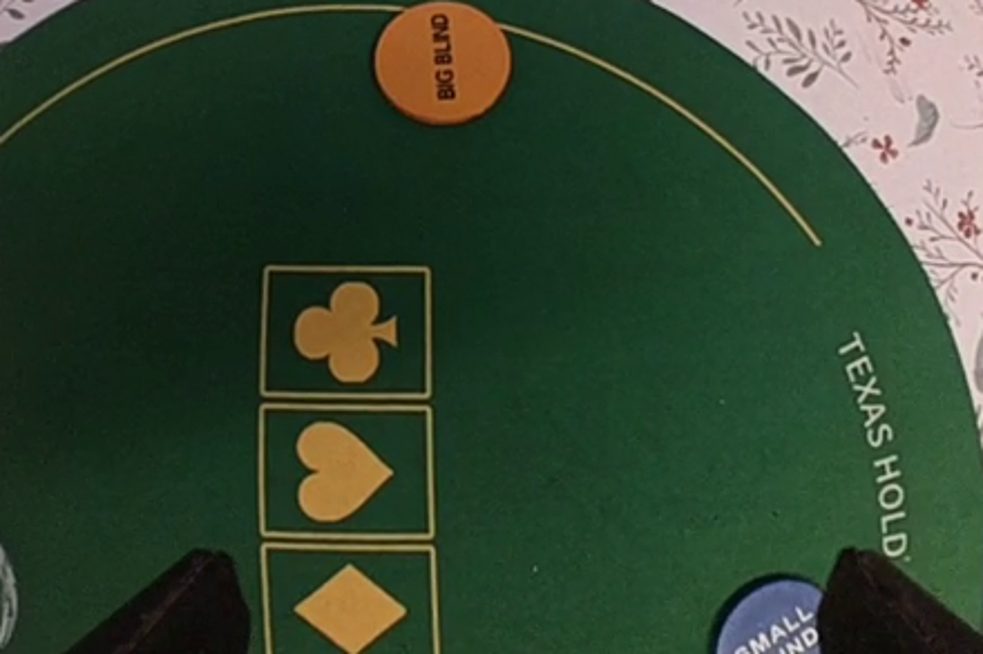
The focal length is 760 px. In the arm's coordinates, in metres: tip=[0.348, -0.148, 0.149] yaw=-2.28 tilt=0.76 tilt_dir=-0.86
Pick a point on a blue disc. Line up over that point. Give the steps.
Blue disc: pixel (769, 648)
Where the gripper would land: (469, 511)
Gap right in the image ≈ 0.102 m
Gap up in the image ≈ -0.052 m
Image right, in the arm's axes = (cos(yaw), sin(yaw)) = (cos(-2.28), sin(-2.28)) = (-0.651, -0.759)
Image up, in the arm's axes = (-sin(yaw), cos(yaw)) = (0.759, -0.651)
Move = gap right × image right + gap up × image up = 0.102 × (-0.651, -0.759) + (-0.052) × (0.759, -0.651) = (-0.106, -0.044) m
Target = tip + move = (0.348, -0.148) + (-0.106, -0.044) = (0.242, -0.192) m
Distance to move = √((-0.106)² + (-0.044)²) = 0.115 m
Already lined up (within 0.02 m)? 0.115 ≥ 0.02, so no
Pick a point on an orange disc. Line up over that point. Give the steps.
Orange disc: pixel (441, 56)
Where the gripper would land: (469, 511)
Gap right in the image ≈ -0.013 m
Gap up in the image ≈ 0.155 m
Image right, in the arm's axes = (cos(yaw), sin(yaw)) = (cos(-2.28), sin(-2.28)) = (-0.651, -0.759)
Image up, in the arm's axes = (-sin(yaw), cos(yaw)) = (0.759, -0.651)
Move = gap right × image right + gap up × image up = -0.013 × (-0.651, -0.759) + 0.155 × (0.759, -0.651) = (0.126, -0.091) m
Target = tip + move = (0.348, -0.148) + (0.126, -0.091) = (0.474, -0.239) m
Distance to move = √(0.126² + (-0.091)²) = 0.155 m
Already lined up (within 0.02 m)? 0.155 ≥ 0.02, so no
